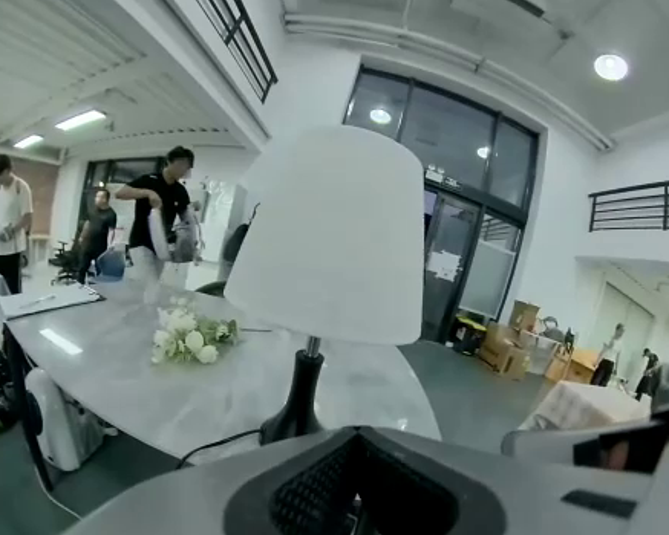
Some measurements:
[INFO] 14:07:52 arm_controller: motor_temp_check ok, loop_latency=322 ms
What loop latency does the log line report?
322 ms
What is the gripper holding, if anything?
Nothing that can be seen
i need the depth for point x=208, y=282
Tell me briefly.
Somewhere near 2.94 m.
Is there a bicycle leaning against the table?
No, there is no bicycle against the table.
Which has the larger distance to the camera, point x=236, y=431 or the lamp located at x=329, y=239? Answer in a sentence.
Point x=236, y=431, it's more distant.
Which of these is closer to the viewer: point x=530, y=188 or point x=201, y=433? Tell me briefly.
Point x=201, y=433, it seems.
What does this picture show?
A wide-angle view of a high-ceilinged indoor space with a white-shaded lamp and white flowers at a glossy table, people in the background, and cardboard boxes near a dark-framed glass door.
